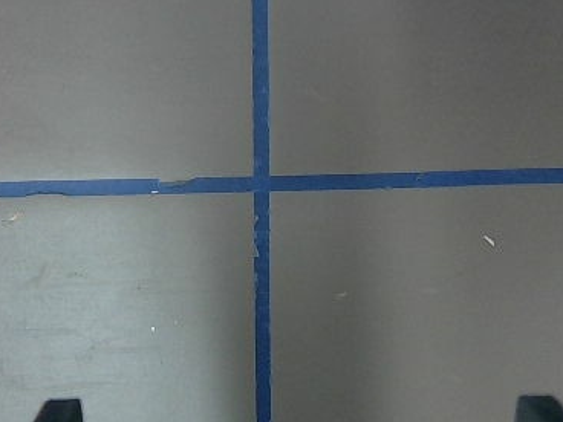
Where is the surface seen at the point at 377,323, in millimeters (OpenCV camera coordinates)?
(62, 74, 468)

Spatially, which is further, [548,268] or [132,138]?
[548,268]

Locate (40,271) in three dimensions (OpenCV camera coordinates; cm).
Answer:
(-15.1, 3.8, 44.0)

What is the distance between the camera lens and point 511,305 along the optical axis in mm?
477

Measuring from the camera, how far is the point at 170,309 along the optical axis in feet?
1.484

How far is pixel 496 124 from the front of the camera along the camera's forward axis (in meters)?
0.460

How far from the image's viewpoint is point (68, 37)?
16.70 inches

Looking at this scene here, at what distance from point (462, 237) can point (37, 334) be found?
0.279 metres

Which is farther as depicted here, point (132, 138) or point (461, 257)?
point (461, 257)

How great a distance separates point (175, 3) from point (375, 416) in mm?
294

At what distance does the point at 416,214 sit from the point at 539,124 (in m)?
0.095

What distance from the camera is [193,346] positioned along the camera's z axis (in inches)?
18.00

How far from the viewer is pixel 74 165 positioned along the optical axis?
0.434 m

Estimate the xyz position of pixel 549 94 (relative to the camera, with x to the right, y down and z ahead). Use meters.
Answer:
(0.168, -0.073, 0.461)

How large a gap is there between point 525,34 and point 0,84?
1.055 feet

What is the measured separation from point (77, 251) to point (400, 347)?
218mm

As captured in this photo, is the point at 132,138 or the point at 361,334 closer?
the point at 132,138

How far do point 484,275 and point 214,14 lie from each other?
0.782 feet

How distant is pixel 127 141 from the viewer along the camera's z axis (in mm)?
436

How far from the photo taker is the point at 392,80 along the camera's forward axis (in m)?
0.449

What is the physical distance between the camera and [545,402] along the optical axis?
5.45 inches
